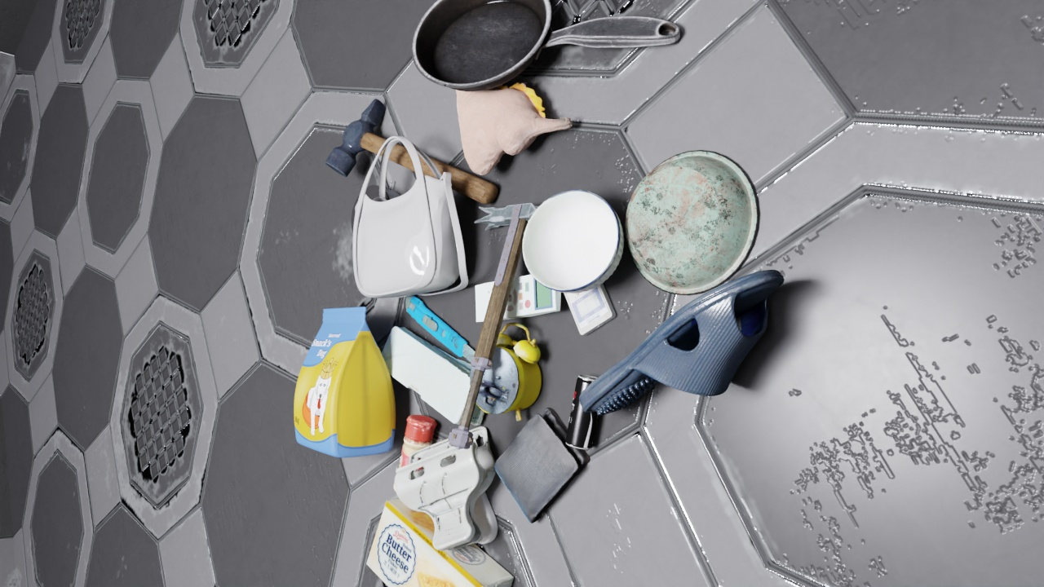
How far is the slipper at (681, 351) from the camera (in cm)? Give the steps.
Opposite edges: (603, 414), (775, 270)
Real size parallel to the image plane ~ 22.6 cm
Apparent size = sqrt((775 - 603)**2 + (414 - 270)**2) = 224 px
Focal length ~ 750 px
Depth = focal length * real size / apparent size = 750 * 22.6 / 224 = 75.7 cm
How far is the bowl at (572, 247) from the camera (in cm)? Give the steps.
Opposite edges: (521, 241), (624, 241)
Real size parallel to the image plane ~ 11.7 cm
Apparent size = 624 - 521 = 103 px
Depth = focal length * real size / apparent size = 750 * 11.7 / 103 = 85.2 cm
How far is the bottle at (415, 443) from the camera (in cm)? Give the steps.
Opposite edges: (413, 414), (403, 467)
Real size parallel to the image plane ~ 7.5 cm
Apparent size = sqrt((413 - 403)**2 + (467 - 414)**2) = 54 px
Depth = focal length * real size / apparent size = 750 * 7.5 / 54 = 104.2 cm
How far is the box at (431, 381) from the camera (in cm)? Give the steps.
Opposite edges: (382, 349), (466, 397)
Real size parallel to the image plane ~ 13.2 cm
Apparent size = sqrt((466 - 382)**2 + (397 - 349)**2) = 97 px
Depth = focal length * real size / apparent size = 750 * 13.2 / 97 = 102.1 cm
